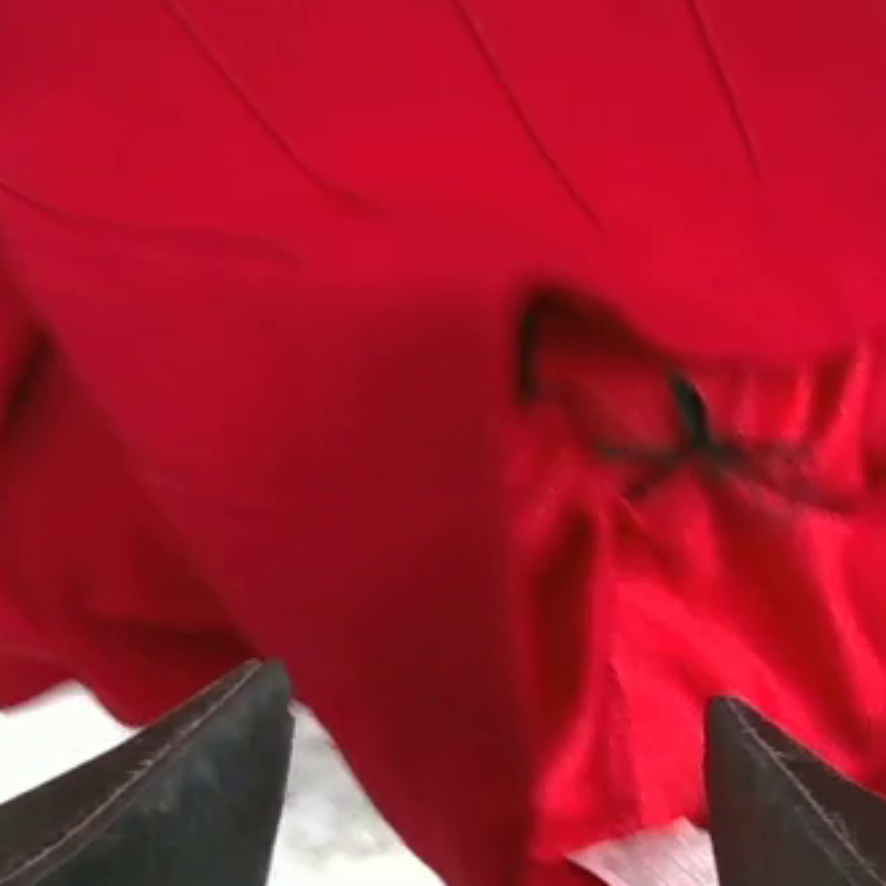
pointing line of jaws within 3 cm of the red garment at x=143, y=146
Yes or no?
no

How far away is the white label at x=664, y=865 from the hand's fingertips? Answer in a sentence.
Distance from the claw tips to the white label at x=664, y=865 is estimated at 7.6 cm.

How far forward along the gripper's axis does the red garment sit relative to the gripper's fingertips? Answer in a sentence.
Looking down the gripper's axis, the fingertips are behind the red garment by 9.6 cm.

